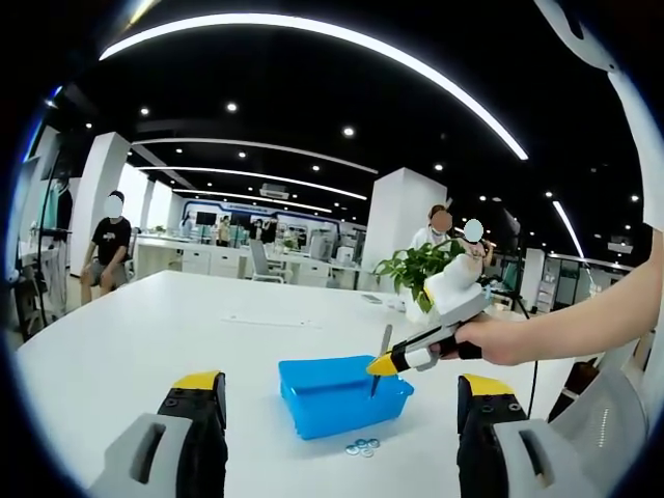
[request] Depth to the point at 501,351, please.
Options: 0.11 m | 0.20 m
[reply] 0.20 m
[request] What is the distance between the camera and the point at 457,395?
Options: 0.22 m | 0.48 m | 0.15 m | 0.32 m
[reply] 0.32 m
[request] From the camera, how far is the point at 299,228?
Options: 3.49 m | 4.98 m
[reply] 4.98 m
